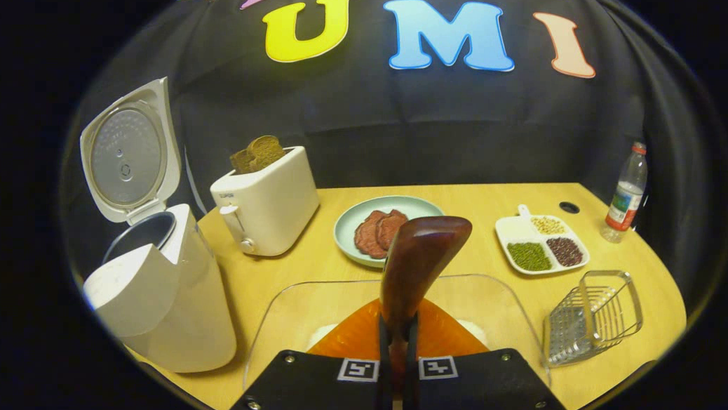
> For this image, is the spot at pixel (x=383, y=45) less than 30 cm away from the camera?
No.
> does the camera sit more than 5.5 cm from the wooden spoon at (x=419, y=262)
Yes.
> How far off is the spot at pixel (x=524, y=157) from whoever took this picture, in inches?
19.9
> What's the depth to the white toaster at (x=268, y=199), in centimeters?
34.1
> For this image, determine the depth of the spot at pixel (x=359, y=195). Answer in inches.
22.5
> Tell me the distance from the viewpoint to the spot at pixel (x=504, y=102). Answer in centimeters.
44.5
